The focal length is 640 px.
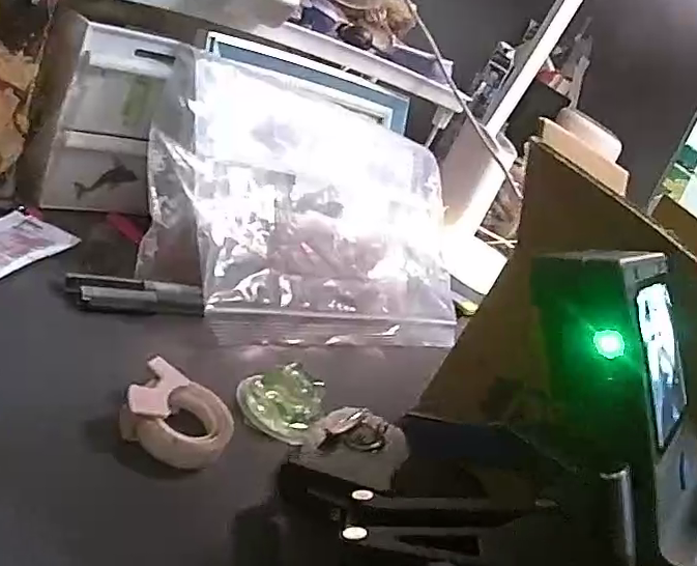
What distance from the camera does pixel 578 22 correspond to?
758 mm

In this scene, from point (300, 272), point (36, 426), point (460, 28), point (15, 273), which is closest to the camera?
point (36, 426)

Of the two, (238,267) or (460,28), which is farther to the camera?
(460,28)

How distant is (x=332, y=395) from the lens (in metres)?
0.338

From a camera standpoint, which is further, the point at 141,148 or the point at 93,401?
the point at 141,148

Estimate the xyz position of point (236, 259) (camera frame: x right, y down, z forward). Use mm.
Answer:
(-59, -13, 337)

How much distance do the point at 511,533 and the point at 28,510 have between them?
15.7 centimetres

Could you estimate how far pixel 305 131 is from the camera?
395mm

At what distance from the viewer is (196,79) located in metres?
0.341

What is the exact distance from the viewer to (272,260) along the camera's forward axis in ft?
1.173

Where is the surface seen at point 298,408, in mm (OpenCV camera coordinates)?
(-24, 61, 304)

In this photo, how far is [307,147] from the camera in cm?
39.4

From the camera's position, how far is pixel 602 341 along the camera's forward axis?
0.155 m

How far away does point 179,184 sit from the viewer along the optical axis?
0.331 meters

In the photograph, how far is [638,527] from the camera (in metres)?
0.131

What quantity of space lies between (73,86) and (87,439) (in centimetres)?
21.3

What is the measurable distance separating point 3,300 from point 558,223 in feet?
0.865

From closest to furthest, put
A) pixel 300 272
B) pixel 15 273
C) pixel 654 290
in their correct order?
1. pixel 654 290
2. pixel 15 273
3. pixel 300 272

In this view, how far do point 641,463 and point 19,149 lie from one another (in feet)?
1.153

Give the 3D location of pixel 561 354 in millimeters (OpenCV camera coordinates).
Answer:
(59, 17, 167)

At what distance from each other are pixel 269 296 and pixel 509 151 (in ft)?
1.192

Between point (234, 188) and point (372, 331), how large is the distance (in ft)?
0.428

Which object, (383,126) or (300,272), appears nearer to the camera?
(300,272)
